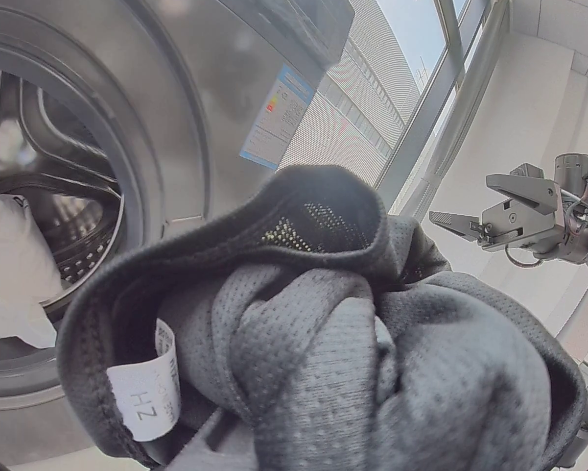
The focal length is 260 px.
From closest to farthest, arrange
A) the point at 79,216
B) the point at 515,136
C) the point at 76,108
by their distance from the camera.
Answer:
the point at 76,108, the point at 79,216, the point at 515,136

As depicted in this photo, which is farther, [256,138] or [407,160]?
[407,160]

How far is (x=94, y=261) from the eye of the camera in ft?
0.769

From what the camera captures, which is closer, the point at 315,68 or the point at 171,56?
the point at 171,56

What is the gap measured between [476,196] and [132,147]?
2163 mm

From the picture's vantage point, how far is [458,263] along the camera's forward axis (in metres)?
1.693

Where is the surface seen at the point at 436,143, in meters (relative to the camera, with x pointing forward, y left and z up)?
(1.727, -1.093, 0.698)

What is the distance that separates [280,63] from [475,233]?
0.888 feet

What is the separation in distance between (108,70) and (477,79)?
226.3 centimetres

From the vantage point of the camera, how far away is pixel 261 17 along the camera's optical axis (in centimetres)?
18.6

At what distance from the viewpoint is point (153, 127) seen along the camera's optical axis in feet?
0.633

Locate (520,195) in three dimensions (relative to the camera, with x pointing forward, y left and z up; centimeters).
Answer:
(15.7, -17.7, 3.0)

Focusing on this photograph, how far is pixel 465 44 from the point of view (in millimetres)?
1310

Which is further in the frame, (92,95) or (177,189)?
(177,189)

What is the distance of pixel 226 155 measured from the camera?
25.9 cm

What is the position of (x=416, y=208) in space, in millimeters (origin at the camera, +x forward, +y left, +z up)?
(1932, -991, 211)

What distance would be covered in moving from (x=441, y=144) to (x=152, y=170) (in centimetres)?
204.9

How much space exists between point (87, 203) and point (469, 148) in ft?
7.424

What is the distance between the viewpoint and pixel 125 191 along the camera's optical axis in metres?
0.206

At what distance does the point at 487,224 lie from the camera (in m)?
0.224

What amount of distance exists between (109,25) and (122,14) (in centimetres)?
1.2

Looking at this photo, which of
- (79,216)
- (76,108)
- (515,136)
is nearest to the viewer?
(76,108)

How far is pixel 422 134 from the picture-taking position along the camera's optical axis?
157.3 cm
